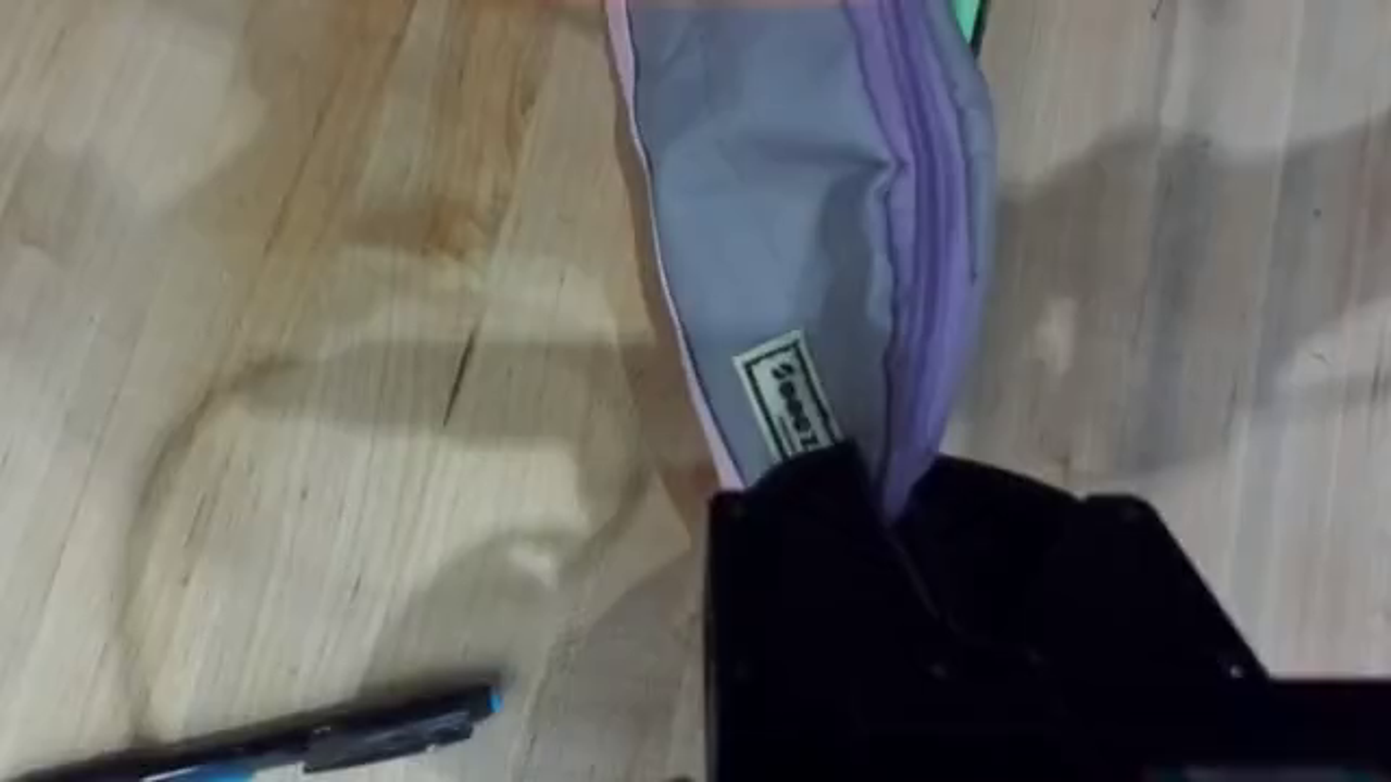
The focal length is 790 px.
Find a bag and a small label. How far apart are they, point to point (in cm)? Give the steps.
Bag: pixel (809, 101), depth ≈ 19.1 cm
Small label: pixel (798, 426), depth ≈ 19.8 cm
Gap across the image ≈ 7.9 cm
Depth gap = 19.8 - 19.1 = 0.7 cm
Straight-line distance = √(gap across the image² + depth gap²) = √(7.9² + 0.7²) = 7.9 cm
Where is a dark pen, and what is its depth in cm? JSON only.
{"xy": [359, 735], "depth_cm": 22.5}
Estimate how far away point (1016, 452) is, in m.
0.280
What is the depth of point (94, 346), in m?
0.232
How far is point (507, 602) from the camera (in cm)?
24.4
